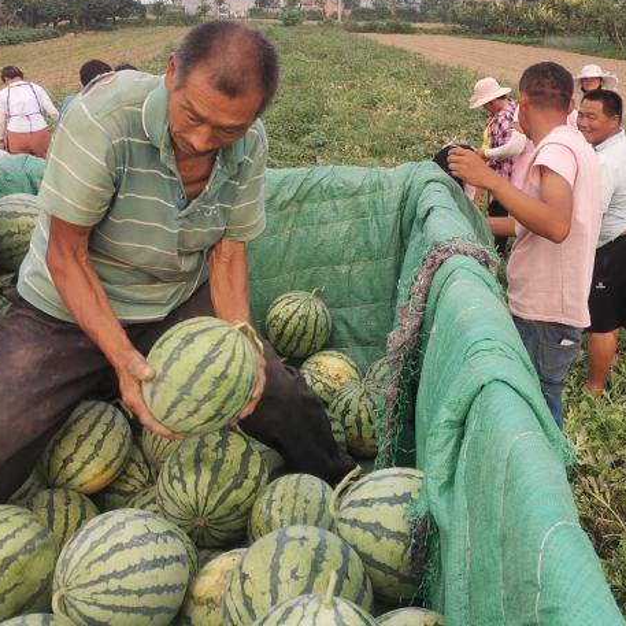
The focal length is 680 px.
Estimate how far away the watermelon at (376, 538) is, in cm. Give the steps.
Edges: (389, 467), (389, 602)
Actual span ≈ 40.0 cm
Span in the image = 602 - 467 = 135 px
Distance = focal length * actual span / span in the image = 680 * 40.0 / 135 = 201.5 cm
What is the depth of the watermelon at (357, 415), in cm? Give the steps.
Edges: (341, 386), (376, 454)
Actual span ≈ 34.8 cm
Span in the image = sqrt((376 - 341)^2 + (454 - 386)^2) = 76 px
Distance = focal length * actual span / span in the image = 680 * 34.8 / 76 = 311.4 cm
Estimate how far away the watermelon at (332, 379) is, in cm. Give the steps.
Edges: (311, 389), (350, 357)
Actual span ≈ 25.2 cm
Span in the image = sqrt((350 - 311)^2 + (389 - 357)^2) = 50 px
Distance = focal length * actual span / span in the image = 680 * 25.2 / 50 = 342.7 cm
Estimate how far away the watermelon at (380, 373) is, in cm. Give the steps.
Edges: (384, 355), (384, 391)
Actual span ≈ 16.6 cm
Span in the image = 391 - 355 = 36 px
Distance = focal length * actual span / span in the image = 680 * 16.6 / 36 = 313.6 cm
